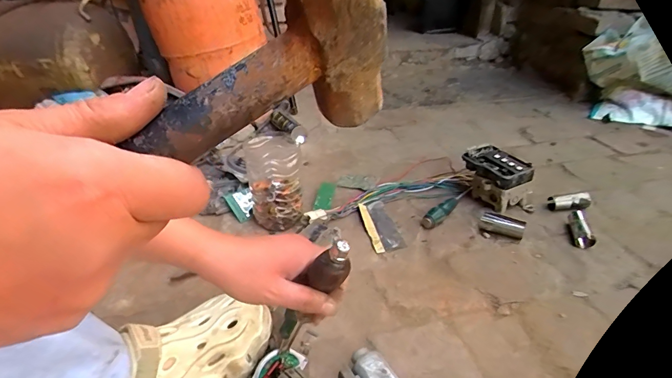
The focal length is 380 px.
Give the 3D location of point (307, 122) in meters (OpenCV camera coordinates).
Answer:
(-0.104, -0.243, 1.396)

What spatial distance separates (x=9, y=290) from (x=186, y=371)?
33.8cm

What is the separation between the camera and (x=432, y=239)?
0.687 m

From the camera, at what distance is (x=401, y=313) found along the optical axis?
0.557 m

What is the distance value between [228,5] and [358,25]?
100.2cm

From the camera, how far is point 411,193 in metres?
0.809

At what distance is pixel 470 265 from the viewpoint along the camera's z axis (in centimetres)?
62.7

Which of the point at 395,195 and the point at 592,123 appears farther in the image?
the point at 592,123

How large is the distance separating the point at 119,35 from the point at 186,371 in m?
1.050

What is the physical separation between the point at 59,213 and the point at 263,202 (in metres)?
0.590

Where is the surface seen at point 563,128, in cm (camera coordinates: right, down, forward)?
(59.9, -15.8, 100.0)

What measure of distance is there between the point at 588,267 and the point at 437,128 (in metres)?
0.590

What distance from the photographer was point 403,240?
2.240 ft

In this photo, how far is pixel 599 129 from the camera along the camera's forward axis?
963 mm

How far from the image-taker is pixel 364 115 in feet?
0.690

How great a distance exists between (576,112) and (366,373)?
1.016 metres

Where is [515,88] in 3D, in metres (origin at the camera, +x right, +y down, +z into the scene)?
(0.598, -0.335, 1.271)

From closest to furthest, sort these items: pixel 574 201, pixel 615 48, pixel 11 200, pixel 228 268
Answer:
1. pixel 11 200
2. pixel 228 268
3. pixel 574 201
4. pixel 615 48

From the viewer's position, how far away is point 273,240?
334 millimetres

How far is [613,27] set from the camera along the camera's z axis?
3.169ft

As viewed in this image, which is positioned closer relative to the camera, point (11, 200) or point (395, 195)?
point (11, 200)

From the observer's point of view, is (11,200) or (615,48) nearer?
(11,200)

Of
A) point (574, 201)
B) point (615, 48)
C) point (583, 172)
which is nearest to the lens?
point (574, 201)
